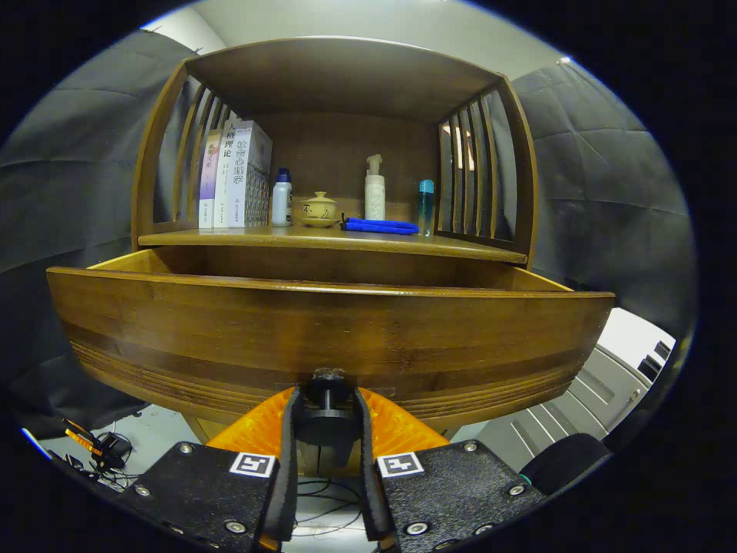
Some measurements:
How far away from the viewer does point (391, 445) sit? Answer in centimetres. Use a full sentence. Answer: The estimated depth of point (391, 445) from the camera is 7.4cm.
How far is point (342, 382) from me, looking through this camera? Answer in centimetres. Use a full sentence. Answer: In camera coordinates, point (342, 382) has a depth of 13.2cm.
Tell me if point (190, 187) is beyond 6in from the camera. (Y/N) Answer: Y
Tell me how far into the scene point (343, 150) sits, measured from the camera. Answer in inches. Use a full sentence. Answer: Point (343, 150) appears at a camera distance of 21.5in.
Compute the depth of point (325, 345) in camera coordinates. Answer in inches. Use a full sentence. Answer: From the viewpoint of this photo, point (325, 345) is 5.2in away.
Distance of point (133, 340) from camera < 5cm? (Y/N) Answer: N
